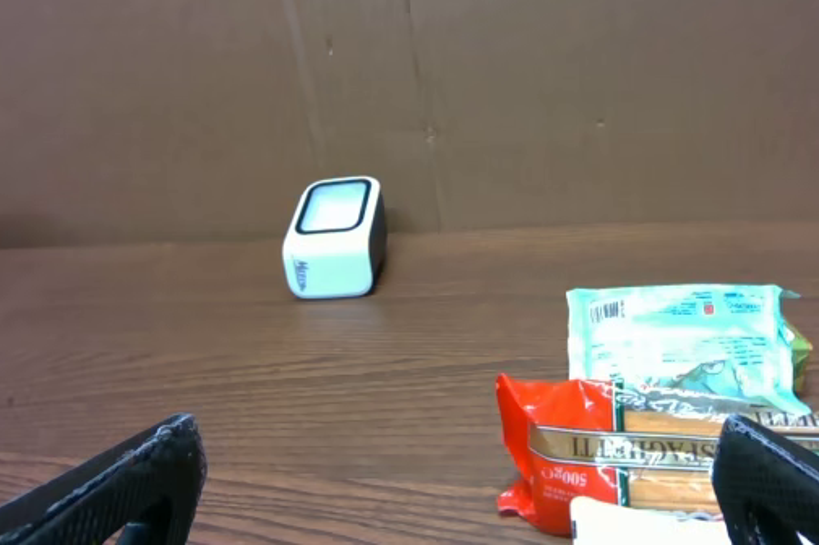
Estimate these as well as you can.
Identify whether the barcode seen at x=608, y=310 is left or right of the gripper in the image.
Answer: Right.
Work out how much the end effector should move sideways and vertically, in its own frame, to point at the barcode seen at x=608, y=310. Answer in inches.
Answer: Right 3.6 in, then down 3.9 in.
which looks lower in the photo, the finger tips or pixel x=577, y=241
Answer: The finger tips.
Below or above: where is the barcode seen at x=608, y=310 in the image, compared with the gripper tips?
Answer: Above.
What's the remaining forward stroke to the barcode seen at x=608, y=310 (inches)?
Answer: Roughly 8.3 in.
